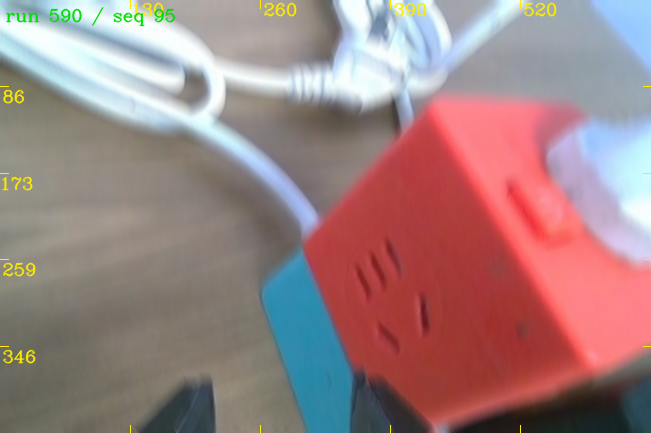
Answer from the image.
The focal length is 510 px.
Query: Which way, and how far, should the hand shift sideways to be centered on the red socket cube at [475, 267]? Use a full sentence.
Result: For the fingers to line up with the red socket cube at [475, 267], the hand should shift 3.6 cm right.
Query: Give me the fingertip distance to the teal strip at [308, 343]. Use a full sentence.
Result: From the end effector fingertips to the teal strip at [308, 343] it is 5.0 cm.
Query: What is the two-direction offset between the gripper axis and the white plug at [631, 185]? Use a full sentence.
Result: The sideways and vertical offset from the gripper's axis to the white plug at [631, 185] is 6.4 cm right and 4.0 cm up.
